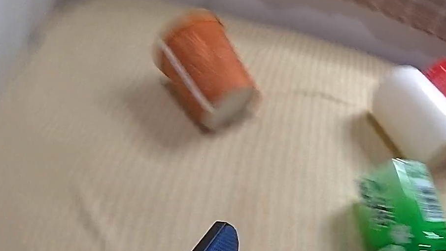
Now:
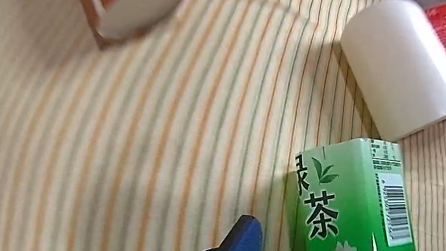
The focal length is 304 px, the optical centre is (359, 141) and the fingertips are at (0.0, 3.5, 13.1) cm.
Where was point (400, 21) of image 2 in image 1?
[406, 82]
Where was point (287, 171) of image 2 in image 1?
[354, 202]
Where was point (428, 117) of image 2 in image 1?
[440, 142]
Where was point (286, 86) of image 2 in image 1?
[339, 147]
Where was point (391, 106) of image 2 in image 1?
[413, 144]
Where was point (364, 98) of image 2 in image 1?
[395, 144]
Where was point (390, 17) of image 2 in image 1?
[399, 82]
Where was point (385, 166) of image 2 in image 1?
[416, 175]
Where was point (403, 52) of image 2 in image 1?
[412, 103]
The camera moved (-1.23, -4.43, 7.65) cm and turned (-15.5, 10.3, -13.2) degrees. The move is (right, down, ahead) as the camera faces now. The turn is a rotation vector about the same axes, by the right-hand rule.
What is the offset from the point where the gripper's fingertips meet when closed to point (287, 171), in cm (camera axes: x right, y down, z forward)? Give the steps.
In image 1: (354, 202)
Lens distortion: small
Corrected for the turn = (354, 202) rotated by (15.5, -10.3, 13.2) degrees = (295, 111)
Shift in y = 111 - 171 = -60 px
Pixels from centre = 111 - 141 = -30 px
Depth = (focal length * move down - pixels from centre * move ahead) / shift = (304 * (-4.43) - (-30) * 7.65) / (-60) = (-1346.72 - (-229.5)) / (-60) = -1117.22 / (-60) = 18.6 cm
Right of the camera = (x - centre x) * depth / focal length = (287 - 359) * 18.6 / 304 = -4.4 cm
Down from the camera = (y - centre y) * depth / focal length = (171 - 141) * 18.6 / 304 = 1.8 cm
From the fingertips = (right, down, depth) - fingertips = (-4.4, 1.8, 18.6) - (0.0, 3.5, 13.1) = (-4.4, -1.7, 5.5) cm
Is that point where the fingertips would close? no
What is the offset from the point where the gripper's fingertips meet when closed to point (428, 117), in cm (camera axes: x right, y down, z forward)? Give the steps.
In image 1: (440, 142)
Lens distortion: small
Corrected for the turn = (440, 142) rotated by (15.5, -10.3, 13.2) degrees = (392, 72)
Shift in y = 72 - 117 = -45 px
Pixels from centre = 72 - 141 = -69 px
Depth = (focal length * move down - pixels from centre * move ahead) / shift = (304 * (-4.43) - (-69) * 7.65) / (-45) = (-1346.72 - (-527.85)) / (-45) = -818.87 / (-45) = 18.2 cm
Right of the camera: about 4.3 cm
Down from the camera: about -1.5 cm
From the fingertips = (right, down, depth) - fingertips = (4.3, -1.5, 18.2) - (0.0, 3.5, 13.1) = (4.3, -5.0, 5.1) cm
Is that point where the fingertips would close? no
